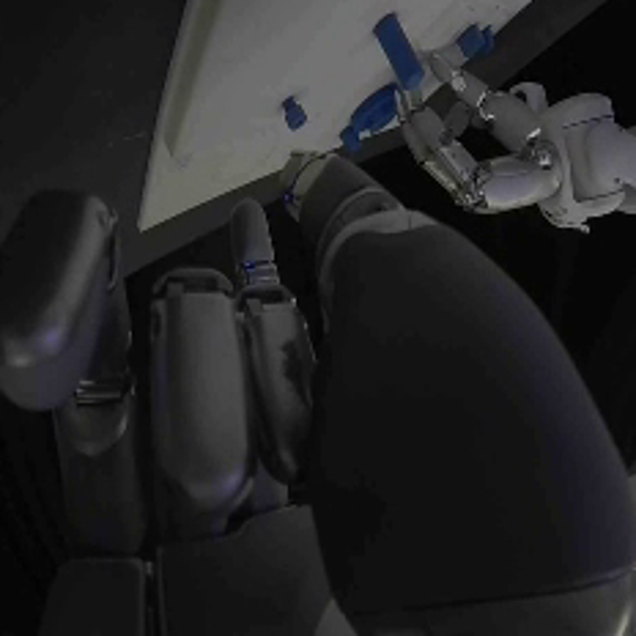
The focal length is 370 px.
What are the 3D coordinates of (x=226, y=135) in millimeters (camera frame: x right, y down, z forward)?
(-54, -83, 198)

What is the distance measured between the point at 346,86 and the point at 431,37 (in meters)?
0.095

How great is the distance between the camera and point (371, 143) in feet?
1.721

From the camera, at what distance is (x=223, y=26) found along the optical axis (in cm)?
12.1

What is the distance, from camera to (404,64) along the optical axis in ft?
0.605

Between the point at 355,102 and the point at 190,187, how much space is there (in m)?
0.156

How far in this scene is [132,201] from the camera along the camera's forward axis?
236 mm

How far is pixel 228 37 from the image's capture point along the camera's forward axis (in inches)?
5.06

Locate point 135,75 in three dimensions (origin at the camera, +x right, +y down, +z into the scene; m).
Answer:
(-0.084, -0.086, 0.141)

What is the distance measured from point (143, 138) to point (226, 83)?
0.210 feet

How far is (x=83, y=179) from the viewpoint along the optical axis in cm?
17.6

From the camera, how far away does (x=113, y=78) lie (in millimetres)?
133

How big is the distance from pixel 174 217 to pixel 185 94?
170mm

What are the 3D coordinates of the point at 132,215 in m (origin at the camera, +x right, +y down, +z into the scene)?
(-0.137, -0.058, 0.249)

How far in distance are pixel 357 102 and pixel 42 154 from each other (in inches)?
10.23

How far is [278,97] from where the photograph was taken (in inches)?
7.75

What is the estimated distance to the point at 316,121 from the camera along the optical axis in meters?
0.291
